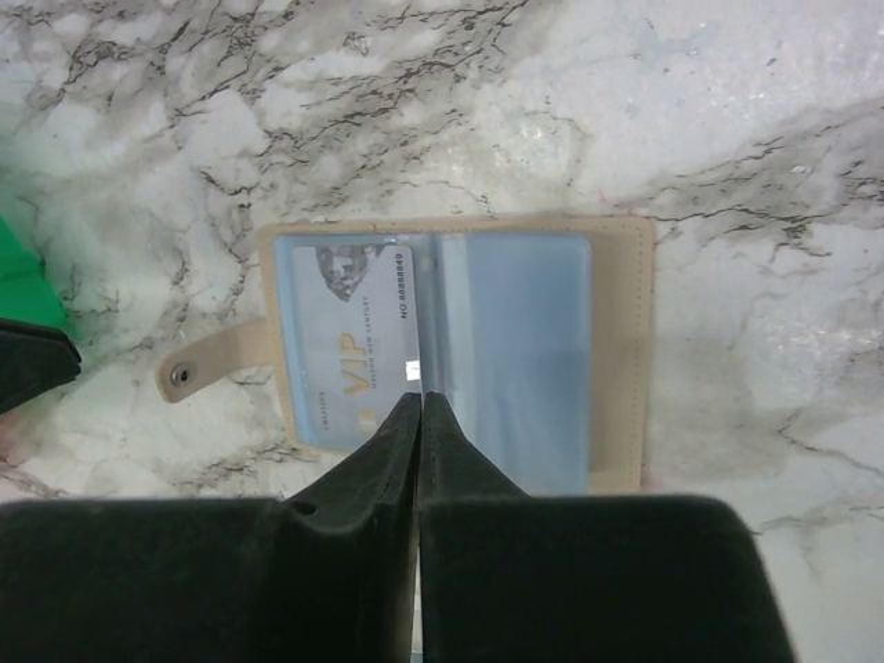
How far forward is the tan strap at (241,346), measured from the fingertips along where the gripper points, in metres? 0.075 metres.
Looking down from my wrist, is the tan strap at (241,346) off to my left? Yep.
